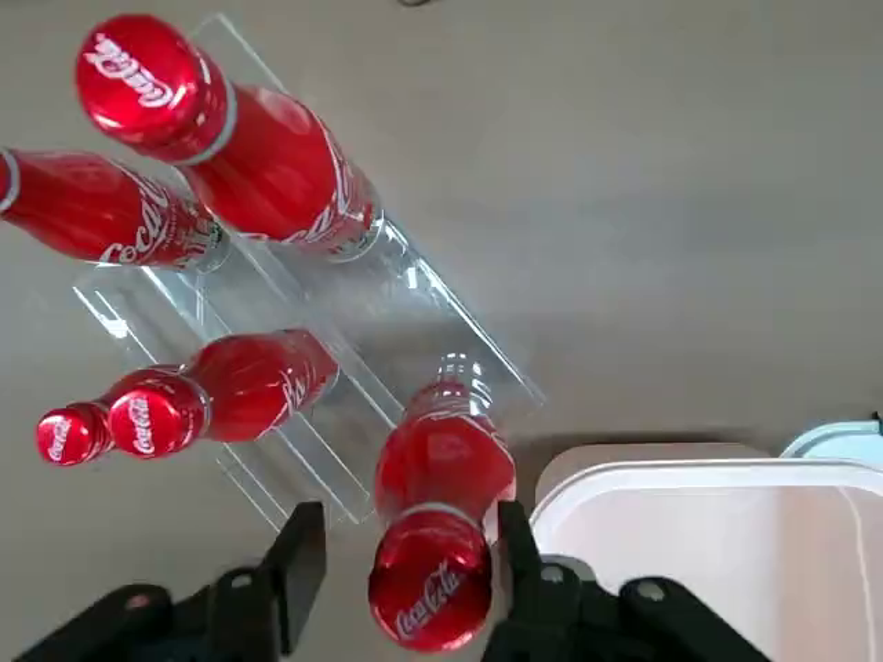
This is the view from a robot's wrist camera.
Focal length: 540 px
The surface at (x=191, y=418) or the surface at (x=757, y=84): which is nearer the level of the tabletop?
surface at (x=757, y=84)
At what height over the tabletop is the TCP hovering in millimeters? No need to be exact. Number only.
291
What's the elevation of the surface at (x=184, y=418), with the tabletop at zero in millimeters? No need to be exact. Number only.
265
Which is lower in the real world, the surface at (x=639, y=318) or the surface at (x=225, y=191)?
surface at (x=639, y=318)
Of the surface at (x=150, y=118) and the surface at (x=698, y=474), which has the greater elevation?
surface at (x=150, y=118)
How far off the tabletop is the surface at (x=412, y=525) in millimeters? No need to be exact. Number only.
317
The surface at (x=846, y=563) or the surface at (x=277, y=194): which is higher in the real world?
surface at (x=277, y=194)
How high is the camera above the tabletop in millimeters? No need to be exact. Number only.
441
